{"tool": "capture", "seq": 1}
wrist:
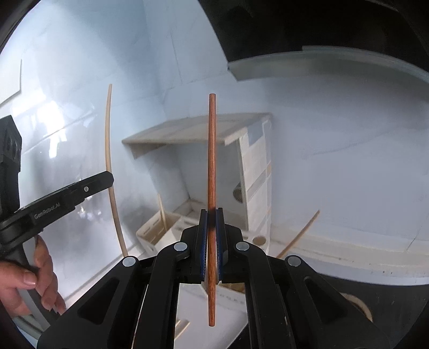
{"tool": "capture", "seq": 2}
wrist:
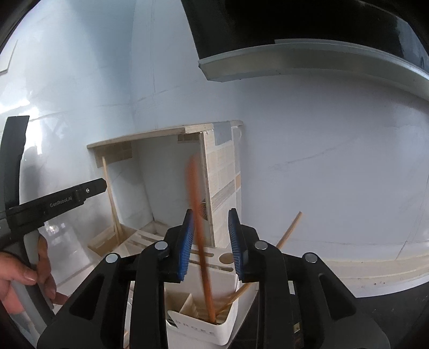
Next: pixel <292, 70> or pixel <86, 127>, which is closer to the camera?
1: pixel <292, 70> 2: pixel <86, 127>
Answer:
1
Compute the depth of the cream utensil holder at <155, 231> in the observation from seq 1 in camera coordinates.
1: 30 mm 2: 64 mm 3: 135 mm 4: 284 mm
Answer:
4
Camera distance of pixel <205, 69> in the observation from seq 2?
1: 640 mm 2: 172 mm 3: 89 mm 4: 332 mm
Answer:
2
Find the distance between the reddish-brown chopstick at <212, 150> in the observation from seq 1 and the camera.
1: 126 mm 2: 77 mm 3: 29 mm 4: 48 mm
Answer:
1
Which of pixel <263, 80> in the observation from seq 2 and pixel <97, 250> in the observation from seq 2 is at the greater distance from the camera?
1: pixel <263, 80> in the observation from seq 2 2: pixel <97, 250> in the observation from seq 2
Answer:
1
